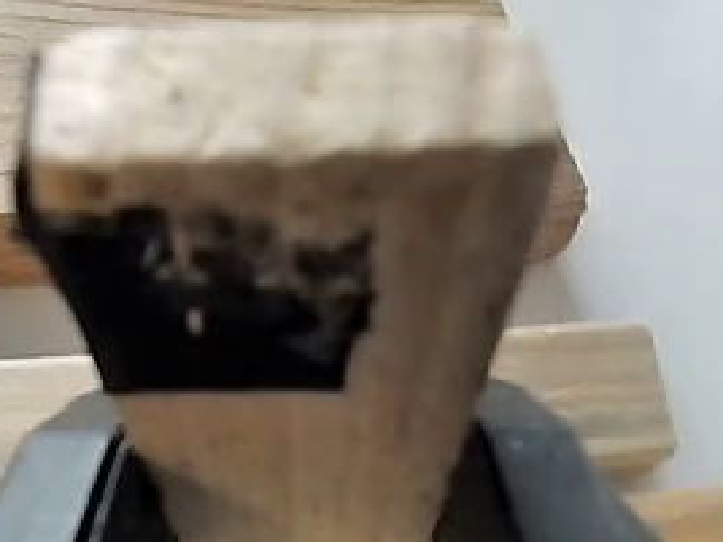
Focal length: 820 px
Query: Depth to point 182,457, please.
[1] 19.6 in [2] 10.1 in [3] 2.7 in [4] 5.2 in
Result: 3
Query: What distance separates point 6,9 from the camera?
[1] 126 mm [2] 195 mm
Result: 2
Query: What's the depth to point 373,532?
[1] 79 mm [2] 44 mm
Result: 1
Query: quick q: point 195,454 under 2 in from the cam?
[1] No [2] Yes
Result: 1
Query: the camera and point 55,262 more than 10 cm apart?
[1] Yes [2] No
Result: 2
